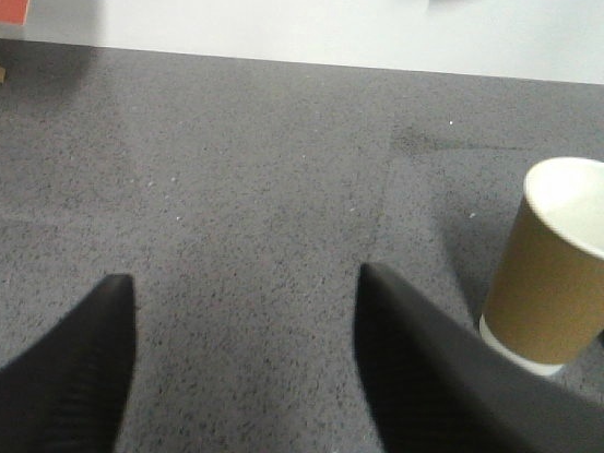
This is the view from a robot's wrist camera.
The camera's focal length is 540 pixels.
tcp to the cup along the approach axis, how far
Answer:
~167 mm
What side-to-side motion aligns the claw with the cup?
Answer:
183 mm right
